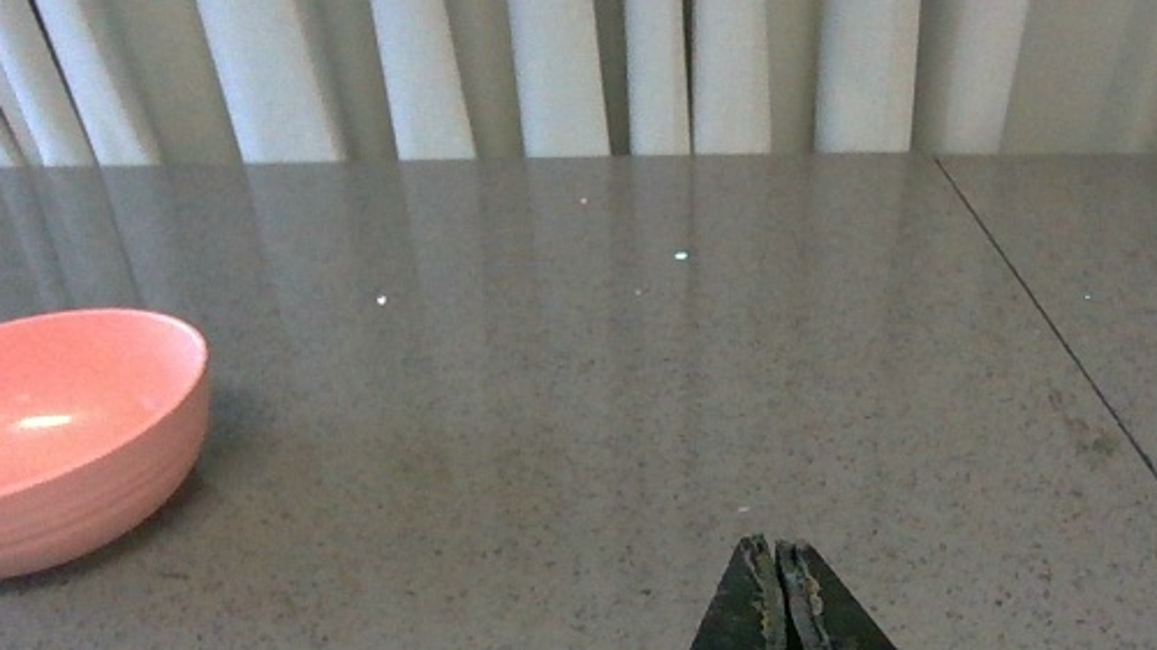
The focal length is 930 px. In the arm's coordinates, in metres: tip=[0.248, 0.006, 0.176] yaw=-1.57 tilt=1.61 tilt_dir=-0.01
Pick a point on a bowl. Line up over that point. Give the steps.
Bowl: at (40, 440)
Going straight down, the gripper lands: below the image
Offset right in the image ≈ -0.276 m
Offset up in the image ≈ 0.245 m
Image right, in the arm's axes = (cos(yaw), sin(yaw)) = (cos(-1.57), sin(-1.57)) = (0.001, -1.000)
Image up, in the arm's axes = (-sin(yaw), cos(yaw)) = (1.000, 0.001)
Move = offset right × image right + offset up × image up = -0.276 × (0.001, -1.000) + 0.245 × (1.000, 0.001) = (0.245, 0.276) m
Target = tip + move = (0.248, 0.006) + (0.245, 0.276) = (0.493, 0.282) m
Distance to move = √(0.245² + 0.276²) = 0.369 m
Lined up to begin with (within 0.02 m)? 0.369 ≥ 0.02, so no
